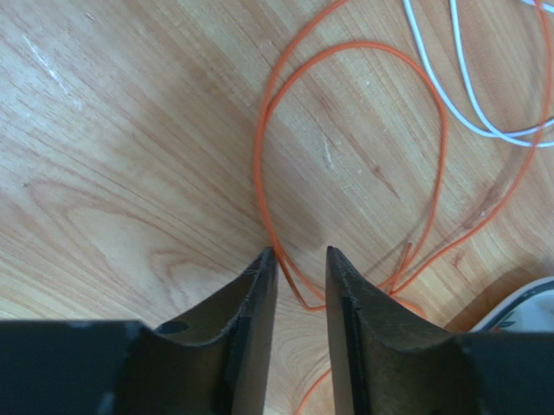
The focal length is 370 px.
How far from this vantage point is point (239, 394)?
0.068 metres

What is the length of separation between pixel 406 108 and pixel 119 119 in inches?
4.04

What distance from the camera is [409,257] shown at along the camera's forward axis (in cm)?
17.6

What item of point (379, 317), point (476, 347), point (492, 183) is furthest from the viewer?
point (492, 183)

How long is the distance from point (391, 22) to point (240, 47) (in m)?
0.055

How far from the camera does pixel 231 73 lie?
0.121 metres

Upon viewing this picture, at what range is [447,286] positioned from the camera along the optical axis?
19.3 centimetres

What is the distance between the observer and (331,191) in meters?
0.148

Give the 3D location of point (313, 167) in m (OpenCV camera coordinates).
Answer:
(0.014, -0.015, 0.142)

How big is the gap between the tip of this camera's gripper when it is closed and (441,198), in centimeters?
7.3

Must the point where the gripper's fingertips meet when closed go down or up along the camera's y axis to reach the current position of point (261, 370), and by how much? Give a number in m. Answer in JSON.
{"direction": "down", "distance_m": 0.026}

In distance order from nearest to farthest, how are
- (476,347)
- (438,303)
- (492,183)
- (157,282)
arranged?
1. (476,347)
2. (157,282)
3. (492,183)
4. (438,303)

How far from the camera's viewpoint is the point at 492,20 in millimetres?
138

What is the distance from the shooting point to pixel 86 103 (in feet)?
0.371

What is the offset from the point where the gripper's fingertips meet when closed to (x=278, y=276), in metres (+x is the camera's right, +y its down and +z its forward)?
(-0.009, 0.008, 0.004)

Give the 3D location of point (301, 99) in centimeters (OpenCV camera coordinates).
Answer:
(0.9, -3.8, 13.0)

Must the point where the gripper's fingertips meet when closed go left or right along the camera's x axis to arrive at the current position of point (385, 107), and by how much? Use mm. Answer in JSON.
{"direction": "right", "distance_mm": 32}

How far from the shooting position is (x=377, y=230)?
0.536 feet

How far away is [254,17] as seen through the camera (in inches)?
4.57

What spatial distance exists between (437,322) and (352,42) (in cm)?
15.6

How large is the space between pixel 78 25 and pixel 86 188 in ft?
0.156

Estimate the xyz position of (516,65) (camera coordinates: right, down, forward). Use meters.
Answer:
(0.100, -0.060, 0.149)

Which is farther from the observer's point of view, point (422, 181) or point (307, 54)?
point (422, 181)

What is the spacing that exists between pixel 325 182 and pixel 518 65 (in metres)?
0.096

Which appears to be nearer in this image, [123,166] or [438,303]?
[123,166]

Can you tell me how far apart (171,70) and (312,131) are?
0.051 meters

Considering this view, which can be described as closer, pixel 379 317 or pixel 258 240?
pixel 379 317
